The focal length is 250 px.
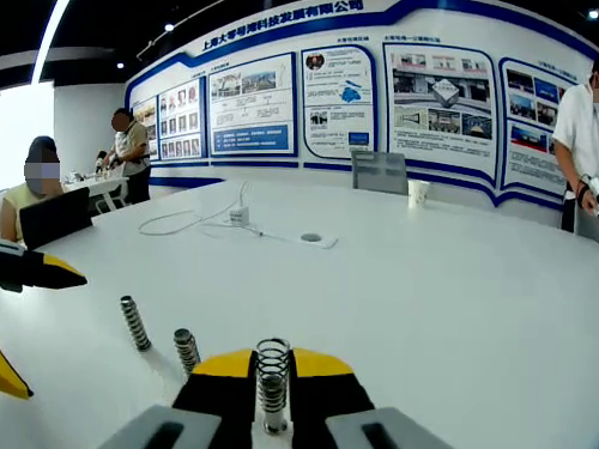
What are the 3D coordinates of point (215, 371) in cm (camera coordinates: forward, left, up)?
(7.4, 2.8, -5.2)

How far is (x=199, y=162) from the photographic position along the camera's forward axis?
2998 millimetres

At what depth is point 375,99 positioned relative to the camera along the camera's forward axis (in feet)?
6.10

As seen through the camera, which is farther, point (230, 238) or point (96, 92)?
point (96, 92)

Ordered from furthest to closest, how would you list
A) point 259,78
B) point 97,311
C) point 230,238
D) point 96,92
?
1. point 96,92
2. point 259,78
3. point 230,238
4. point 97,311

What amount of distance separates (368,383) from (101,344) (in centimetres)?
25.7

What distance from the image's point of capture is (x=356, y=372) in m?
0.18

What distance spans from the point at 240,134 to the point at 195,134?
0.76 metres

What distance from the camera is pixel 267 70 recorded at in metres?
2.19

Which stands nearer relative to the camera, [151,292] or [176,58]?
[151,292]

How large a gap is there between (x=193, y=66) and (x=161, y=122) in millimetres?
1054

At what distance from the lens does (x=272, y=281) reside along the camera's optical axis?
1.069 feet

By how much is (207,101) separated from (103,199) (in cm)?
169.9

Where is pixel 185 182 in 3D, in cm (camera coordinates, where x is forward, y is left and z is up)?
(324.5, 159.3, 60.2)

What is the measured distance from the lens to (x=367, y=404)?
0.06 meters

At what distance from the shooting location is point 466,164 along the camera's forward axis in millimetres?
1671

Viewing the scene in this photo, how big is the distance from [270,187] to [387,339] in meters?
0.86

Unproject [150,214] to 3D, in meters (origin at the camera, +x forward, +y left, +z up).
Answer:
(0.640, 0.431, 0.031)

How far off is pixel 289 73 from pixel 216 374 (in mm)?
2539

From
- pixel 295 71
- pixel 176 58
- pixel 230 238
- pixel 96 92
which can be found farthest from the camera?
pixel 96 92

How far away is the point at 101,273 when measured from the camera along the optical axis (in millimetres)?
308

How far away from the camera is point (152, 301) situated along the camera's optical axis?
262mm

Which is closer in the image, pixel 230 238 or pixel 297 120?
pixel 230 238
